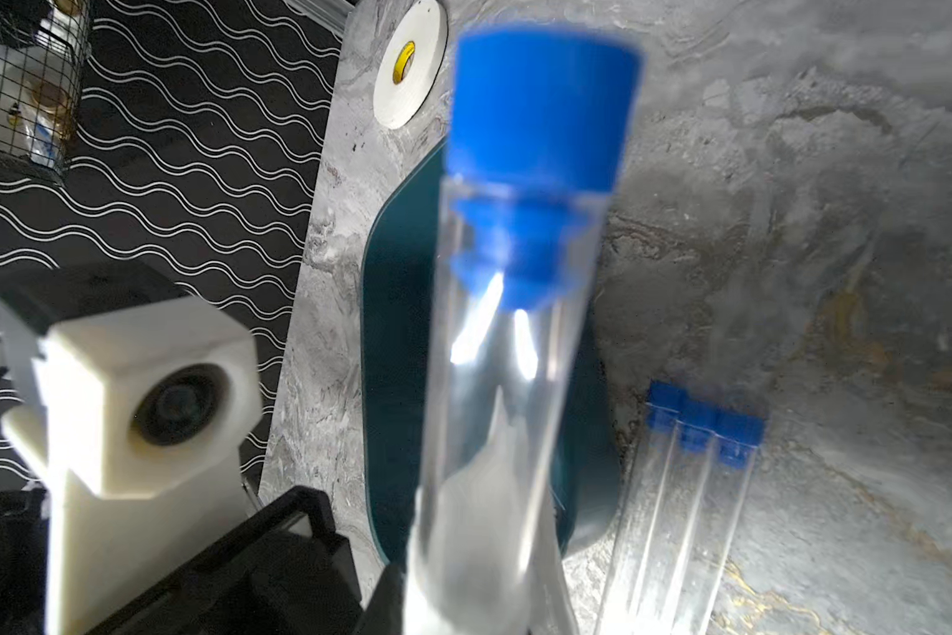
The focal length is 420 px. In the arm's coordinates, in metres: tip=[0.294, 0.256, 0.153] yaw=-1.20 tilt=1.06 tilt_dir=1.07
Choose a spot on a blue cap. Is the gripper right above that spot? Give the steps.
Blue cap: at (698, 415)
Spot straight below the gripper: (695, 537)
Offset right in the image ≈ 0.011 m
Offset up in the image ≈ 0.048 m
Image right, in the arm's axes = (cos(yaw), sin(yaw)) = (cos(-1.20), sin(-1.20)) = (0.362, -0.932)
Image up, in the arm's axes = (-sin(yaw), cos(yaw)) = (0.932, 0.362)
Move = offset right × image right + offset up × image up = 0.011 × (0.362, -0.932) + 0.048 × (0.932, 0.362) = (0.049, 0.007) m
Goal = tip + move = (0.294, 0.256) + (0.049, 0.007) = (0.343, 0.263) m
Length of the move = √(0.049² + 0.007²) = 0.049 m
Lined up (within 0.02 m)? 0.049 ≥ 0.02, so no
